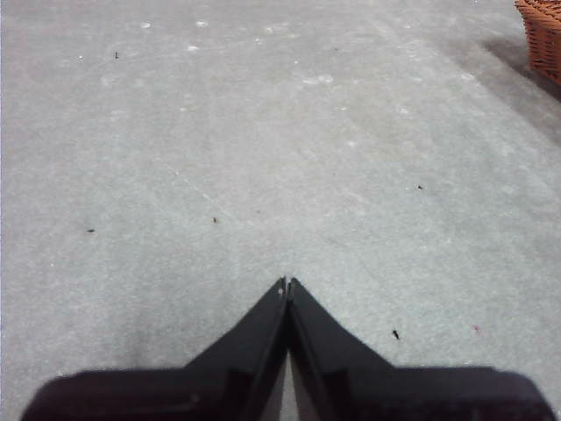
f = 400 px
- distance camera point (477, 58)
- 456mm
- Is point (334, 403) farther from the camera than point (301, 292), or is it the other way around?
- Point (301, 292)
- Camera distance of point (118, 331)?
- 191mm
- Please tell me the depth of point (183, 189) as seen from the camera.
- 266mm
